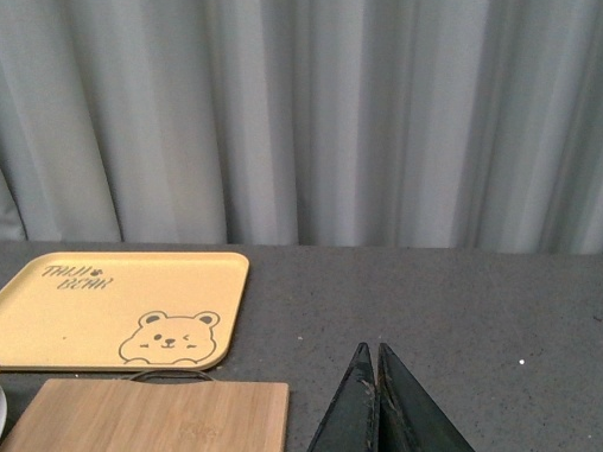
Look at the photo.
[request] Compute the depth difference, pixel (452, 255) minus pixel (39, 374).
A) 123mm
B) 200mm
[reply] B)
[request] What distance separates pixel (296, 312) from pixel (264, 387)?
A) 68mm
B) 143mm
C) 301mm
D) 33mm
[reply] B)
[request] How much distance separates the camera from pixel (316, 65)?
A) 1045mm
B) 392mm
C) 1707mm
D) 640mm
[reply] D)
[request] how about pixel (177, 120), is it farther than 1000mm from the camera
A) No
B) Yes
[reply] A)
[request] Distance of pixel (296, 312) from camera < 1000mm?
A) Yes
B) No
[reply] A)
